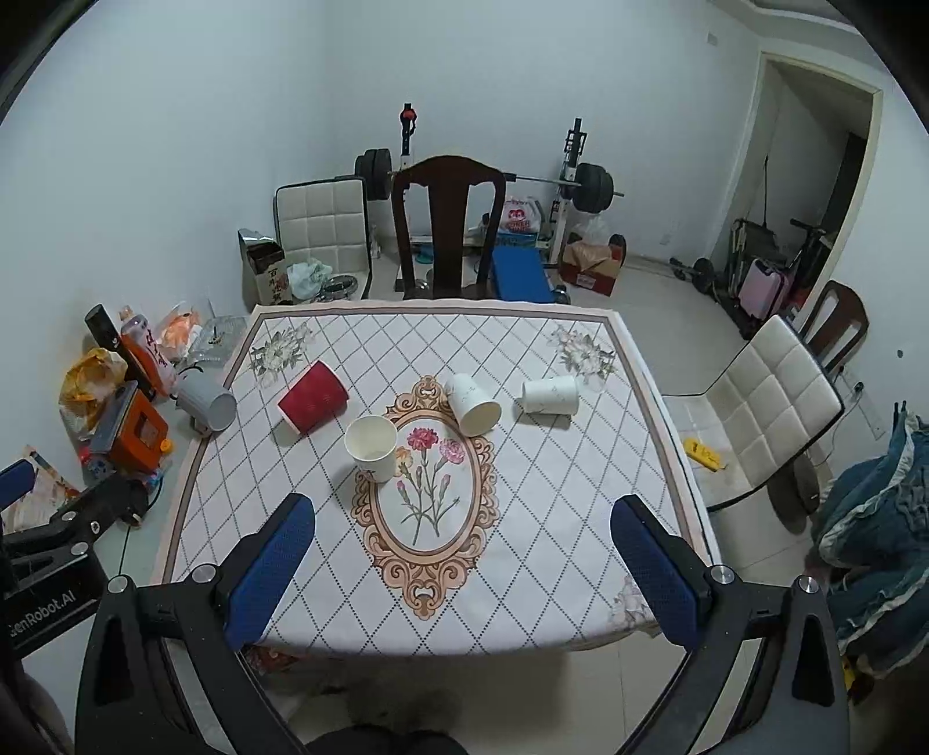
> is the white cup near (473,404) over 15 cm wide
No.
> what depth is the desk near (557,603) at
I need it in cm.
Approx. 41.8 cm.
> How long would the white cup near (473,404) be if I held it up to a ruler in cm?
Approx. 10.6 cm.
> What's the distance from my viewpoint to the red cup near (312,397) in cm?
Approx. 54.8 cm.
